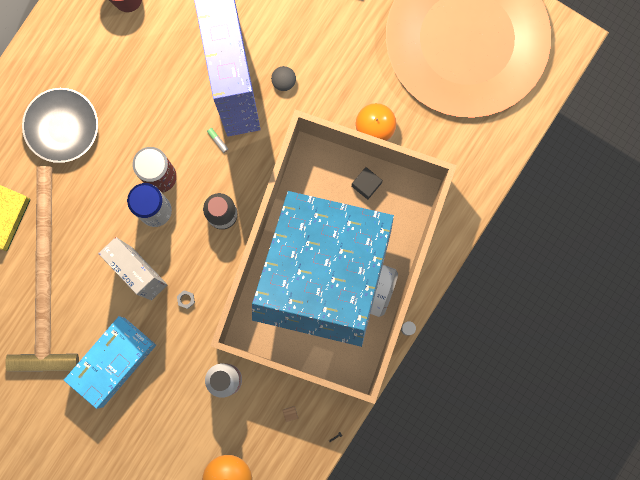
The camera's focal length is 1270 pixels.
Input: Depth of the box near 323,268 from the viewer in feet?
Output: 6.2 ft
Input: Depth of the bottle near 223,380 from the viewer in feet?
Output: 6.1 ft
Input: Depth of the spot at pixel 246,321 from the viewer in feet?
Output: 6.6 ft
Input: Depth of the spot at pixel 204,161 from the viewer in feet?
Output: 6.7 ft
Input: Depth of the plate near 468,52 from the viewer in feet?
Output: 6.7 ft
Input: Depth of the can near 149,204 from the viewer in feet?
Output: 6.2 ft
Input: Camera distance of the spot at pixel 324,185 in feet?
Output: 6.7 ft
Input: What is the true 3D distance from the bottle near 223,380 to the plate near 468,52 in feet?
Output: 2.2 ft
